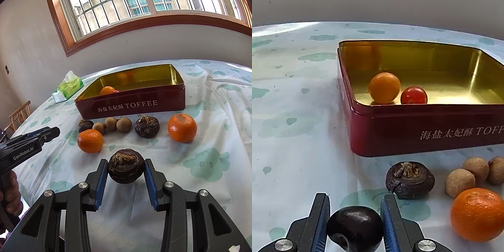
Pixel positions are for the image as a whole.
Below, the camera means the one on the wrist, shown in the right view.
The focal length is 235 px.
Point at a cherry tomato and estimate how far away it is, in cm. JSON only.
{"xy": [414, 96], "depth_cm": 24.7}
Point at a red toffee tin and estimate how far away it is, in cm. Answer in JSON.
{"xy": [448, 133], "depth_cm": 20.4}
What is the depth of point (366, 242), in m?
0.100
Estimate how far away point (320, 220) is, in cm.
9.8
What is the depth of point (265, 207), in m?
0.162
